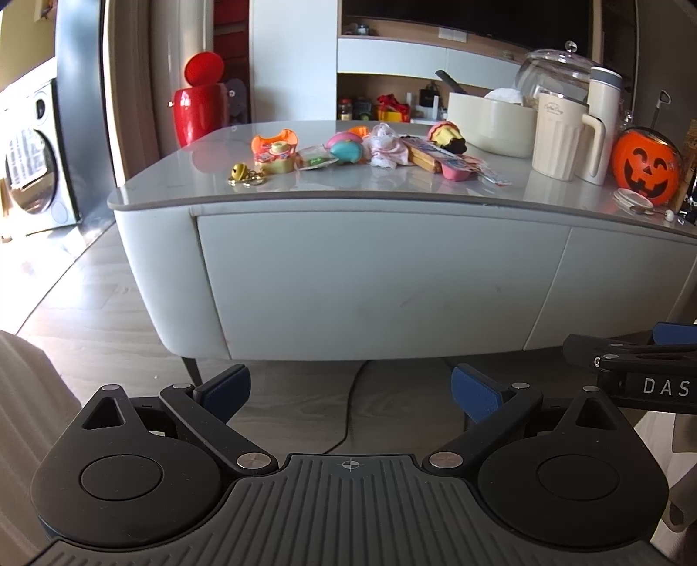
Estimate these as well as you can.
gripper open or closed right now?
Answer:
The gripper is open.
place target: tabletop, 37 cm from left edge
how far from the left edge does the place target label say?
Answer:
37 cm
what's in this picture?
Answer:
A gripper's view of a glossy table or cabinet with small colourful items, white drinkware, a large pale bowl and a jack-o'-lantern bucket on top, with a front-loading washer off to the left.
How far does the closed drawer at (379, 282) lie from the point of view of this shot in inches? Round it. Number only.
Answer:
15
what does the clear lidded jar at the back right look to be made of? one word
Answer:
Glass
